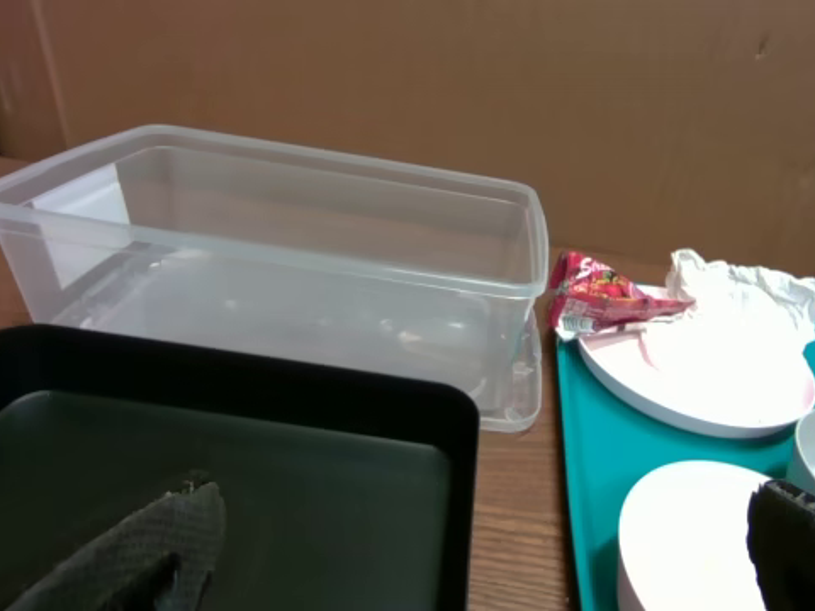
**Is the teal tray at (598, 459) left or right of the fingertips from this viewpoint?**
Right.

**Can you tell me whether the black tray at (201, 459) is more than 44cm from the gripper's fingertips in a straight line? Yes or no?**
No.

